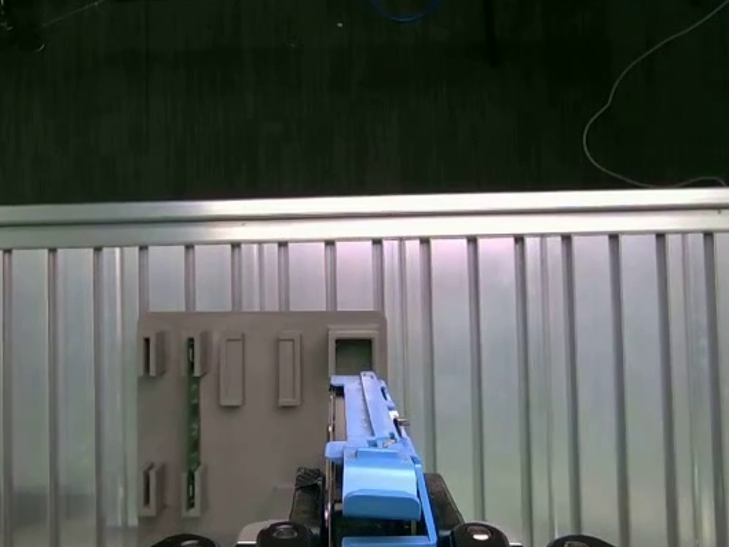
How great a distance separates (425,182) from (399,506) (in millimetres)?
1214

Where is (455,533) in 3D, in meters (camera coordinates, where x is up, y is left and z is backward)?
(-0.053, -0.019, -0.113)

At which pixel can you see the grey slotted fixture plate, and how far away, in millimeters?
(257, 407), 443 millimeters

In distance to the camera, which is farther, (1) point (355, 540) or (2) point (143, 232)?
(2) point (143, 232)

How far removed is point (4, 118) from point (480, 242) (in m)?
1.296

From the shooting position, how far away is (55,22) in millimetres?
1257

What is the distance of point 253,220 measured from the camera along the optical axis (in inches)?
17.90

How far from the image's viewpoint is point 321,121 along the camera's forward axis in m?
1.287

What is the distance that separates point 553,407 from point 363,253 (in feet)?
0.672

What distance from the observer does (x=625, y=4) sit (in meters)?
1.320

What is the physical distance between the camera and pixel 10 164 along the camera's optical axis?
4.118 ft

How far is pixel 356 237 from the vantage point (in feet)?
1.506

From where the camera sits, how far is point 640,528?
46.6cm

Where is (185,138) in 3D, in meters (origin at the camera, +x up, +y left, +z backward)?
(0.325, 0.430, -1.274)

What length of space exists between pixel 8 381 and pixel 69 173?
96.6cm

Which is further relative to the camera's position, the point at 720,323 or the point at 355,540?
the point at 720,323

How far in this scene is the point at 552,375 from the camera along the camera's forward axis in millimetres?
464

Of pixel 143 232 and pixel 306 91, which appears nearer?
pixel 143 232
